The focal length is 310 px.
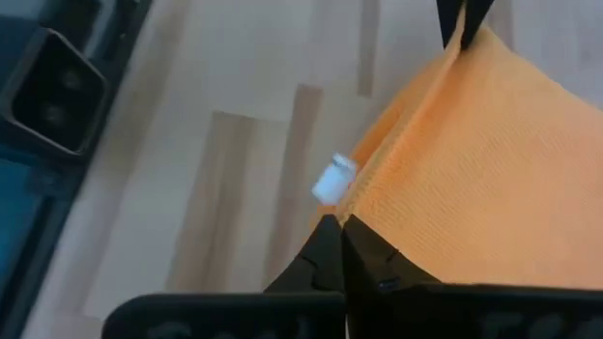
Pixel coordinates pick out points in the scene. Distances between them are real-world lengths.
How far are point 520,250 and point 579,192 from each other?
50 millimetres

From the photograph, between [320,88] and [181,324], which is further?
[320,88]

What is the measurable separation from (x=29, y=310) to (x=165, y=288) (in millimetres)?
57

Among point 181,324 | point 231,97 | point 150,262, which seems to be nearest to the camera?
point 181,324

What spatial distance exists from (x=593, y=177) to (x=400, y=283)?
0.175 metres

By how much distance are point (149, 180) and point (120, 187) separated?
0.046 ft

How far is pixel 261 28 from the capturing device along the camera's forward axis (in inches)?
7.55

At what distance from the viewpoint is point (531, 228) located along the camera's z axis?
0.156 meters

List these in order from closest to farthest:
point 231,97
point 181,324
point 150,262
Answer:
1. point 181,324
2. point 150,262
3. point 231,97

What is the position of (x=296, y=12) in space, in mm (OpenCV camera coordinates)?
(-3, -99, 198)

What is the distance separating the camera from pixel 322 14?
0.198 metres

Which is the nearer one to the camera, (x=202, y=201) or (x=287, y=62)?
(x=202, y=201)

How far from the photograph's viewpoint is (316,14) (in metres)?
0.198

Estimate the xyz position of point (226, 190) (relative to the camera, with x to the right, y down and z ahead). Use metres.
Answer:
(-0.038, 0.011, 0.158)

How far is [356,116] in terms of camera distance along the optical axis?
17.6 centimetres

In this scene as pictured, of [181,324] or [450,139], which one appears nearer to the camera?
[181,324]

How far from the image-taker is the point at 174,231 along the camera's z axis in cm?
15.0

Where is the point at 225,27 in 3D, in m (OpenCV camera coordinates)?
(-0.046, -0.086, 0.190)

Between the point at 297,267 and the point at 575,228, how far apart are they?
168 millimetres

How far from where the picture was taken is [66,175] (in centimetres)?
15.1

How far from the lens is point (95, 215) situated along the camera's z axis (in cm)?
15.0

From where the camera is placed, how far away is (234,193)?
0.158 m

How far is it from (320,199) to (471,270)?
0.079m
